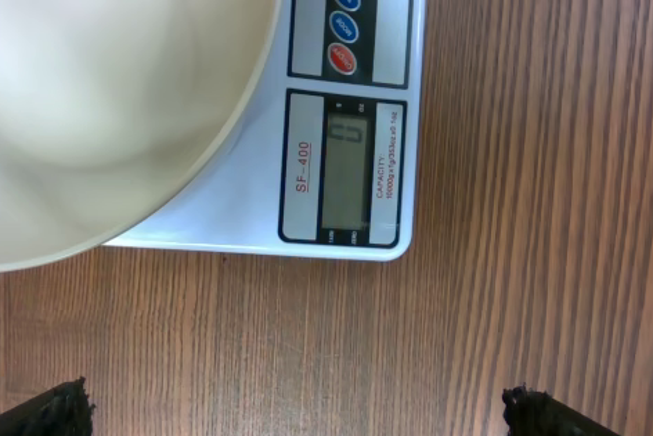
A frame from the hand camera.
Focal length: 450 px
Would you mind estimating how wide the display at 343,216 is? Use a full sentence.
A gripper closing on the display at 343,216 needs an opening of about 1.9 cm.

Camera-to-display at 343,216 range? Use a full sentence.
The distance between the lens and the display at 343,216 is 20.3 cm.

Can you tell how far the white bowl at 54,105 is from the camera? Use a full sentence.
Looking through the camera, the white bowl at 54,105 is about 17.9 cm away.

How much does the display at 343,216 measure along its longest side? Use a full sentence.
Based on the photo, the length of the display at 343,216 is estimated at 5.1 cm.

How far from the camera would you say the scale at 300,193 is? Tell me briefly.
The depth of the scale at 300,193 is 20.1 cm.

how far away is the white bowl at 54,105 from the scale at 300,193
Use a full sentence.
Measured point to point, the scale at 300,193 and the white bowl at 54,105 are 10.6 cm apart.

